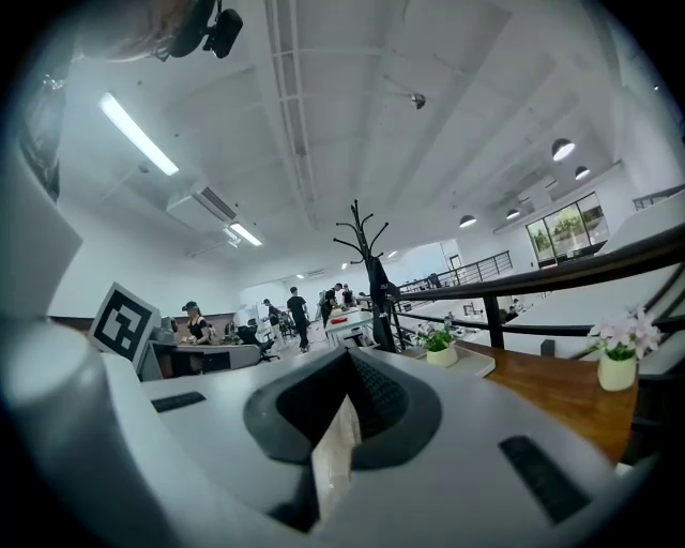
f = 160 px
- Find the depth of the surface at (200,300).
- 311.1 cm
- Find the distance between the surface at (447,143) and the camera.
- 253.7 cm
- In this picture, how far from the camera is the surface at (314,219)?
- 427.2 cm
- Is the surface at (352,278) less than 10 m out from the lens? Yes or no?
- yes
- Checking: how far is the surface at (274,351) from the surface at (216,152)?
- 464.2 cm
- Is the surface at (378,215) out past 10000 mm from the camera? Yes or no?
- no
